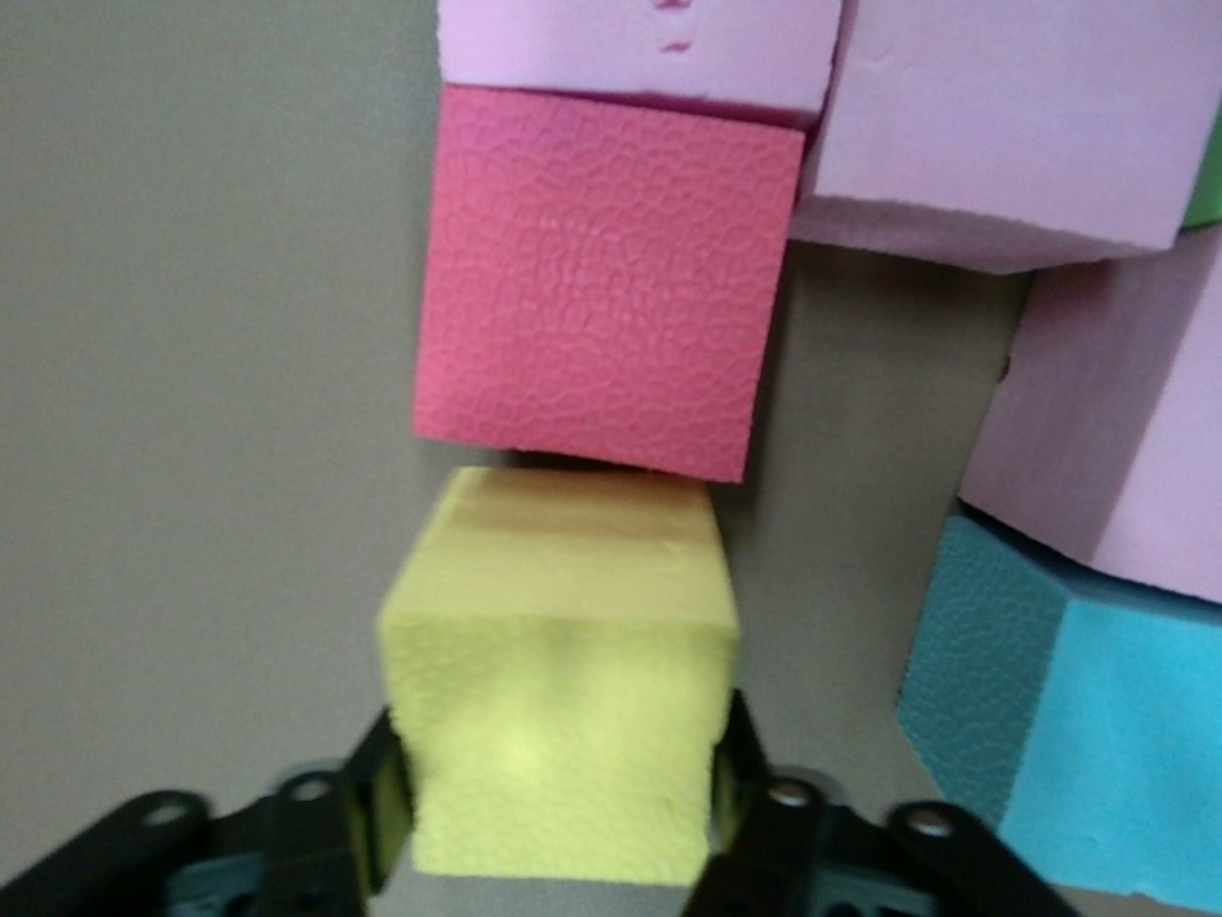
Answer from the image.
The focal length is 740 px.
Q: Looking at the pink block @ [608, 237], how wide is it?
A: It measures about 6 centimetres.
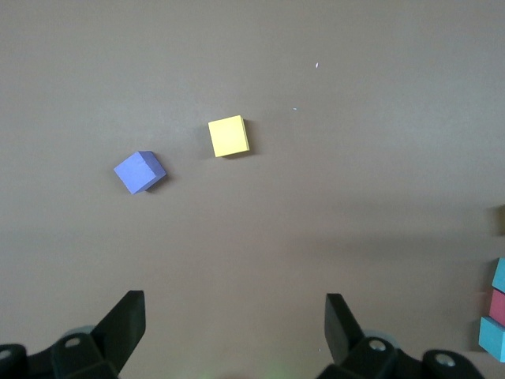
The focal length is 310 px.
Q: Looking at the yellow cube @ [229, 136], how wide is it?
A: It measures about 6 centimetres.
